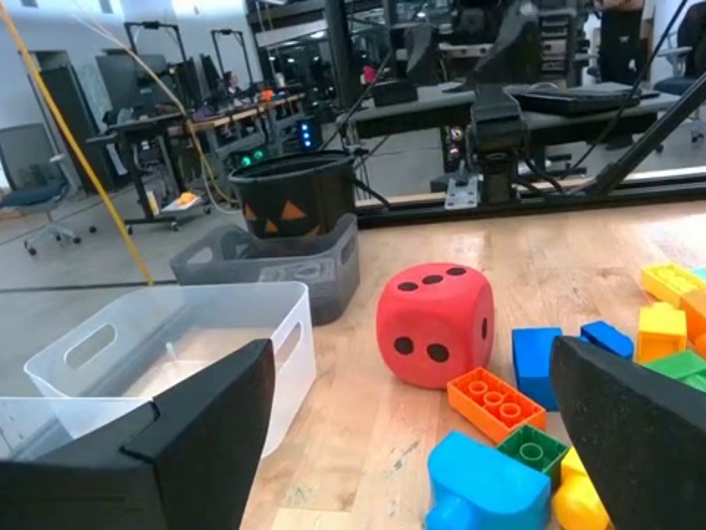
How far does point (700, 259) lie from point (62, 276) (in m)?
3.906

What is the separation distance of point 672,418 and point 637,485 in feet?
0.052

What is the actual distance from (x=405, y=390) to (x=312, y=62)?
5119mm

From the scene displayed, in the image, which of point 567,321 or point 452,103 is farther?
point 452,103

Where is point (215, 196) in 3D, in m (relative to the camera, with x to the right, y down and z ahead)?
(-1.251, -0.622, 4.377)

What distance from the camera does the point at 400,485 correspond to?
0.299m

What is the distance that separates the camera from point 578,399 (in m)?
0.093

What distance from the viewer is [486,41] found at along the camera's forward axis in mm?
468

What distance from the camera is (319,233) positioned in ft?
2.007

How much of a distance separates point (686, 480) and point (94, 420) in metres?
0.332

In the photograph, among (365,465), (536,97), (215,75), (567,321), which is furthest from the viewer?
(215,75)

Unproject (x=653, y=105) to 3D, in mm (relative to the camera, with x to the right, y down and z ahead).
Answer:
(651, -345, 1011)

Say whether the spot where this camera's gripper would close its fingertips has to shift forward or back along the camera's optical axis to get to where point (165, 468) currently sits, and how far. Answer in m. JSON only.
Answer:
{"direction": "back", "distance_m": 0.048}

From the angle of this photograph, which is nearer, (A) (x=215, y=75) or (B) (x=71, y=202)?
(A) (x=215, y=75)

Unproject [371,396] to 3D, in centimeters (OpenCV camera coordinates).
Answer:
(1.5, 10.7, 38.5)

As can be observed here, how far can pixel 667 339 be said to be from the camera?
33.9 centimetres

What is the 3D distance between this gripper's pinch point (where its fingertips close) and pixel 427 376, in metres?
0.273

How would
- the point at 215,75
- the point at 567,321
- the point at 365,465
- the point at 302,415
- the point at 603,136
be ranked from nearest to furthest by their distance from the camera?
the point at 365,465 < the point at 302,415 < the point at 567,321 < the point at 603,136 < the point at 215,75

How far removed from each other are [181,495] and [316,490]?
266mm

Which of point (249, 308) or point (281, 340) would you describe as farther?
point (249, 308)

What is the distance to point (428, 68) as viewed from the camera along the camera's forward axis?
472 mm

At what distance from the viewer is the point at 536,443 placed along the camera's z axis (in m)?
0.283

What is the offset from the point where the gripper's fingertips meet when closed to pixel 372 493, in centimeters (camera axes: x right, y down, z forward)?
(0.0, 12.3, 18.6)

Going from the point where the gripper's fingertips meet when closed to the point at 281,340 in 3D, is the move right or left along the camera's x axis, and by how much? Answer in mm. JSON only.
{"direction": "left", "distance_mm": 63}

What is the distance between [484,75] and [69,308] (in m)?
3.122

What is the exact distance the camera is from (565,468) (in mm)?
257

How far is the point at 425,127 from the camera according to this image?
1.127 meters
